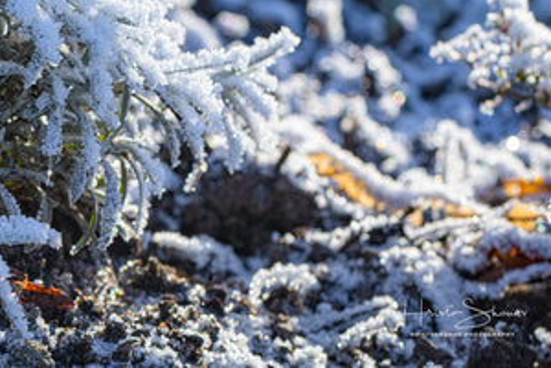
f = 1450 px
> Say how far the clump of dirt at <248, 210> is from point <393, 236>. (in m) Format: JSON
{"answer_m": 0.069}
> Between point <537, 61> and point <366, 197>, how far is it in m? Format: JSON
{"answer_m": 0.123}
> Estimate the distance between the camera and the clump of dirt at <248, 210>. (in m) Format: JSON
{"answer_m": 0.700}
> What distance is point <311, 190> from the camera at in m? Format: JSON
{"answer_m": 0.710}
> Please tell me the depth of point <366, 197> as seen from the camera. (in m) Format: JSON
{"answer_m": 0.716}
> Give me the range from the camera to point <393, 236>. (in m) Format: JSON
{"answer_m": 0.679}
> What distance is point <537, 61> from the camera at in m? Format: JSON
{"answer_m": 0.632}
